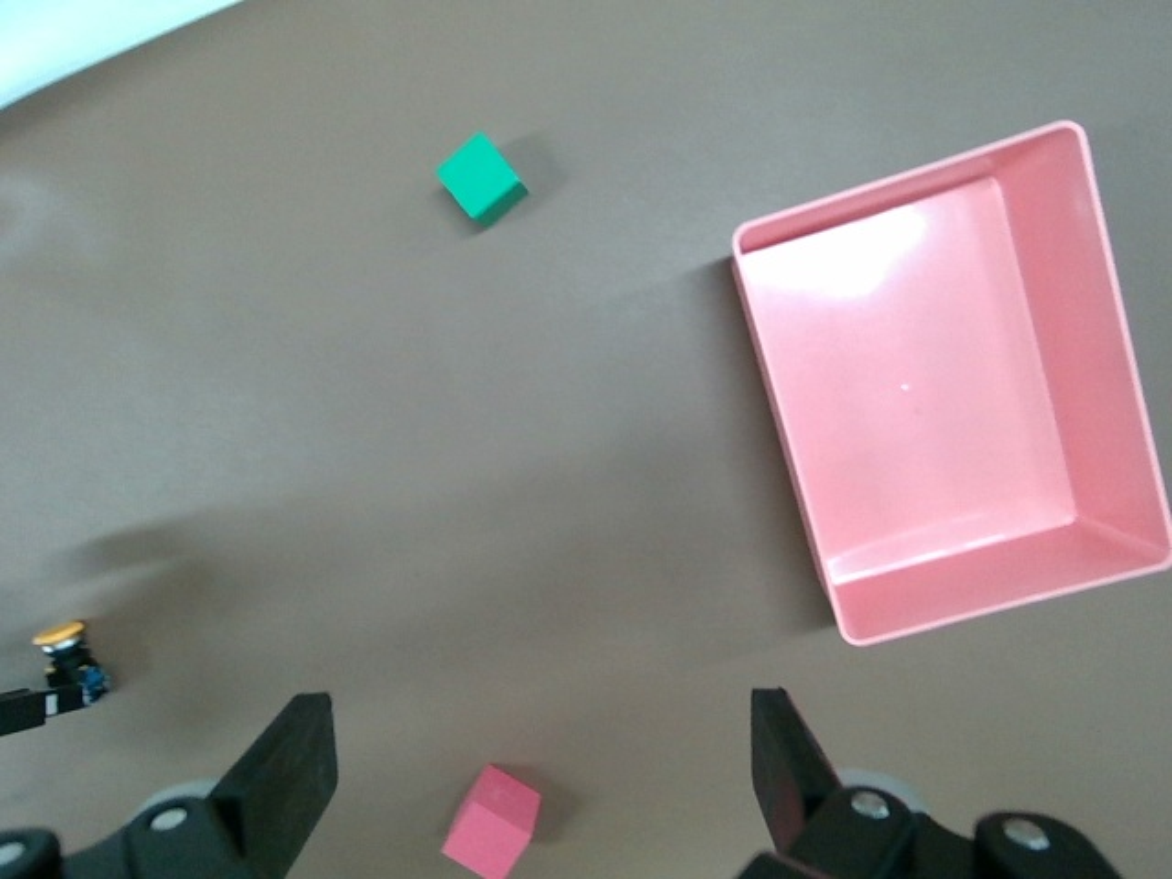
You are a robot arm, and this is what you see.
Operator: Would lifting the pink bin located at (x=938, y=321) straight up in the picture leave it on the right side of the image?
Robot: yes
Operator: If you cut the picture in two and binned the half with the part of the pink bin located at (x=938, y=321), which half, right or left, did you bin?
Robot: right
